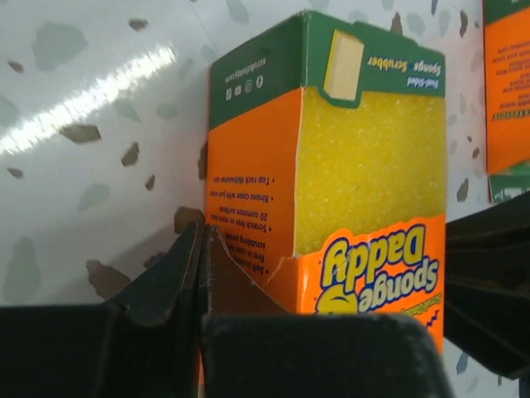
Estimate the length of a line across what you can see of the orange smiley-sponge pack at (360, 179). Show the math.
Real size ≈ 9.2 cm
Edge pixels: (207, 176), (445, 181)
Size in pixels = √((445 − 207)² + (181 − 176)²) = 238 px
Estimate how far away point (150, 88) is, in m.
0.16
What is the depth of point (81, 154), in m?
0.14
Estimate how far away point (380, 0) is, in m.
0.23
